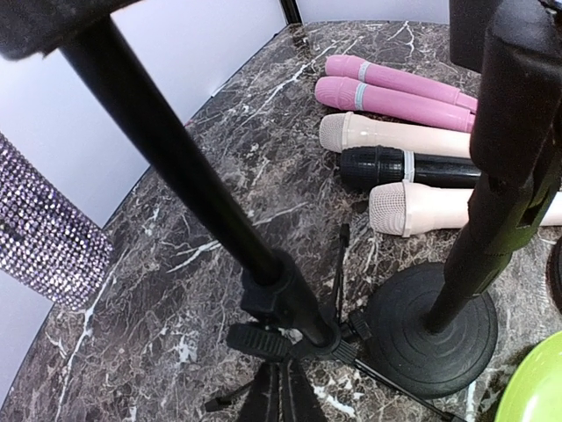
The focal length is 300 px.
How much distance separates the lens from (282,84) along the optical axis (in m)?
0.475

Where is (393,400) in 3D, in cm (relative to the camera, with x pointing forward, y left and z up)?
(18.0, -8.9, -13.9)

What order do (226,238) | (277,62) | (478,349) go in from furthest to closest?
(277,62)
(478,349)
(226,238)

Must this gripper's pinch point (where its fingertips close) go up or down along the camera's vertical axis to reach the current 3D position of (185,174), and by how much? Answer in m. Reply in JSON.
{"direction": "up", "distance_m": 0.061}

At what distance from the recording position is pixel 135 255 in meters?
0.349

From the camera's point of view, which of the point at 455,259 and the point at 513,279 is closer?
the point at 455,259

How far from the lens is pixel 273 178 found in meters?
0.351

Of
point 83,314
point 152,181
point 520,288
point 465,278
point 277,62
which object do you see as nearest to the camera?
point 465,278

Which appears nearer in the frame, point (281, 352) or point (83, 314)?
point (281, 352)

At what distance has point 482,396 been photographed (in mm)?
156

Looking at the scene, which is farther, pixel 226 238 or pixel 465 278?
pixel 465 278

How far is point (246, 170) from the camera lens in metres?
0.373

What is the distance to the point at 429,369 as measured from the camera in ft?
0.560

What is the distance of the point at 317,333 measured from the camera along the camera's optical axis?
13.0 centimetres

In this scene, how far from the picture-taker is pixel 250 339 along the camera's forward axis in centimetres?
8.9

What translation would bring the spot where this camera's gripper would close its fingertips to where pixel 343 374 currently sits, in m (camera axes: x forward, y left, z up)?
(0.112, -0.051, -0.071)

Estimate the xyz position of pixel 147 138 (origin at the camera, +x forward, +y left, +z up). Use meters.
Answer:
(0.048, 0.021, 0.013)

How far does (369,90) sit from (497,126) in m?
0.338

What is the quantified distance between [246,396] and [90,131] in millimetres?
443

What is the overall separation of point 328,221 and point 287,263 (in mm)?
209

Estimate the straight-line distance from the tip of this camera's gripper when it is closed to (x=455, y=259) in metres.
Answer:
0.077

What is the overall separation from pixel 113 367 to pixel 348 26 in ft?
2.380

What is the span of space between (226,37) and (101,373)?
0.622 meters

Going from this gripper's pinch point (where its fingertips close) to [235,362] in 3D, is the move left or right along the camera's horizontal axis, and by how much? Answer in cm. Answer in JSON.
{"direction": "left", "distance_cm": 3.5}

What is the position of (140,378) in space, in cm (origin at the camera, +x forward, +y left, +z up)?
(24.9, 13.3, -16.5)

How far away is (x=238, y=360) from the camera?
0.776 ft

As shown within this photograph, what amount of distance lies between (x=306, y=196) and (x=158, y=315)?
0.202 m
